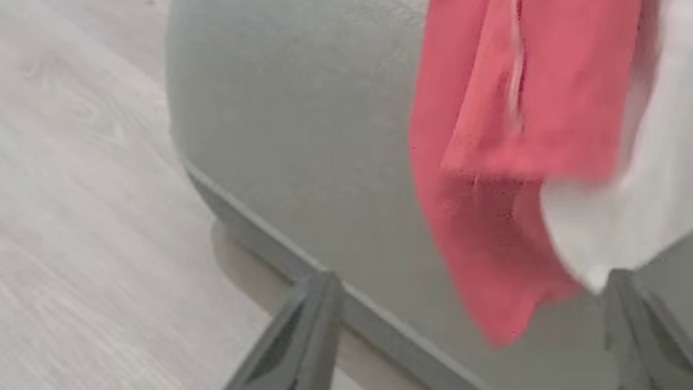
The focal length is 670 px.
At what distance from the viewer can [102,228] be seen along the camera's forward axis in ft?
2.395

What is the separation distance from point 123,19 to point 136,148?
1.014ft

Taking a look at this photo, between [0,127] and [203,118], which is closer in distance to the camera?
[203,118]

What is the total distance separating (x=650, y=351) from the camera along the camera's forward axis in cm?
8.8

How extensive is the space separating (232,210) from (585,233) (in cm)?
40.9

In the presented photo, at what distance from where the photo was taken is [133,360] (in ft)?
2.015

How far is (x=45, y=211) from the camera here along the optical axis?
736 mm

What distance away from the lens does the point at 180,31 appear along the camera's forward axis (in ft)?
1.904

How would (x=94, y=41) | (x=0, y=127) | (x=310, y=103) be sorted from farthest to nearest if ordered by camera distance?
(x=94, y=41)
(x=0, y=127)
(x=310, y=103)

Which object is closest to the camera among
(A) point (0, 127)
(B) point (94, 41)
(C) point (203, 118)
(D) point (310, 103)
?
(D) point (310, 103)

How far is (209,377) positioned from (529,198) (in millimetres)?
410

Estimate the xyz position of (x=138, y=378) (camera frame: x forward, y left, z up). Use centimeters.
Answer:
(60.2, 17.2, -15.6)

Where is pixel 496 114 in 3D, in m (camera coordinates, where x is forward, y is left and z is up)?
(0.280, -0.063, 0.035)

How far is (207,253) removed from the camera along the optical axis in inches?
28.48

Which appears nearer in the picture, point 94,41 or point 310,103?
point 310,103

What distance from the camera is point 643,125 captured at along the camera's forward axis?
9.71 inches

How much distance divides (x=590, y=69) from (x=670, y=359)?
17.9 centimetres

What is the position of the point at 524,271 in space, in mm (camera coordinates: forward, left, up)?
(326, -89, -39)

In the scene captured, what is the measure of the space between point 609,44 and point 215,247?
0.554 metres

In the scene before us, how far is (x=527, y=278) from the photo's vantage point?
1.072 feet

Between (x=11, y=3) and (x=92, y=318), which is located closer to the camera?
(x=92, y=318)

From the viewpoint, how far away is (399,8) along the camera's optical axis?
1.453 feet

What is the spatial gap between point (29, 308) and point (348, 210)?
0.317m
